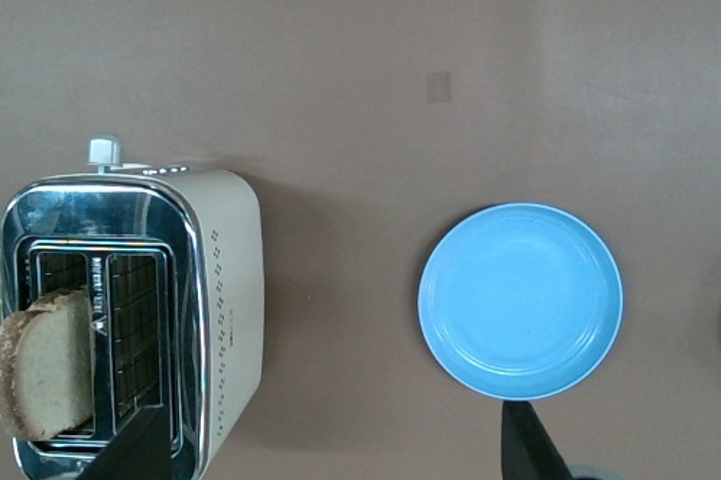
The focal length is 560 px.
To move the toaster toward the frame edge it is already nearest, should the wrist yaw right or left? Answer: Right
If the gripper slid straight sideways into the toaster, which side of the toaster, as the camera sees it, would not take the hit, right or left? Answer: Left
